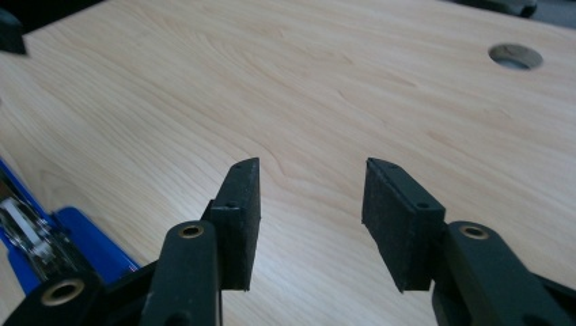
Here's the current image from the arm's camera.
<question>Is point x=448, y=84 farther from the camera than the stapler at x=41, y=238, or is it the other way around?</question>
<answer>point x=448, y=84</answer>
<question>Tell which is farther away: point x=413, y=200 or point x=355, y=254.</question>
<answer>point x=355, y=254</answer>
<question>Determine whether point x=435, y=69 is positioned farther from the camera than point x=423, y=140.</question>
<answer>Yes.</answer>
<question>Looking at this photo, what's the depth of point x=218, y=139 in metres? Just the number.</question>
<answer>0.262</answer>
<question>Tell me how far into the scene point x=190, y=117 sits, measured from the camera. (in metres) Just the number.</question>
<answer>0.283</answer>
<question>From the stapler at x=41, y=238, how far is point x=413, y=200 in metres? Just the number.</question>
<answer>0.212</answer>
